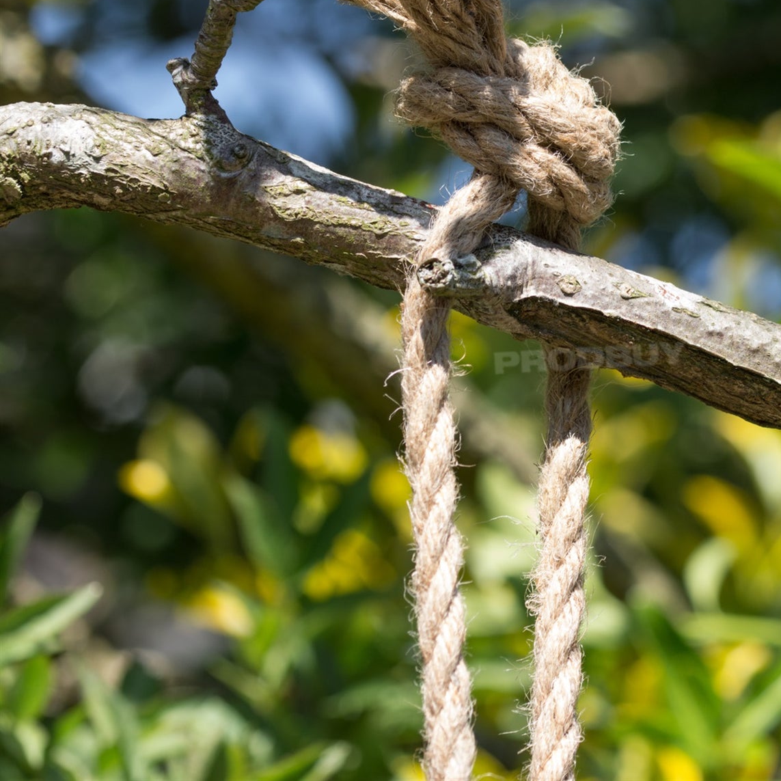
Tell me the distance between the camera and the green leaf at (684, 687). (in m) Roughly is fine. Looks like 0.41 m.
Can you tell how far the rope knot is from the camera? (in m) Roughly is fine. I'd estimate 0.31 m.
Quick one: depth of the spot at pixel (546, 323)? (in m) Roughly is fine. Approximately 0.31 m.
From where this photo was taken, how far away is the spot at pixel (425, 449)? (in m) Roughly is fine. 0.30 m, roughly.
Determine whether the spot at pixel (430, 284) is positioned at a distance of less than 0.67 m from the camera. (Y/N) Y.
Depth estimate for the spot at pixel (427, 571), please. (in m) Roughly is fine. 0.30 m or so.
Next, the distance between the green leaf at (684, 687) and the spot at pixel (546, 323). (in m) Roughly is fine. Somewhere around 0.16 m.
If you measured straight from the rope knot at (475, 46) to the spot at pixel (427, 571) with a ruler, what would you get? (in m) Roughly is fine. approx 0.11 m
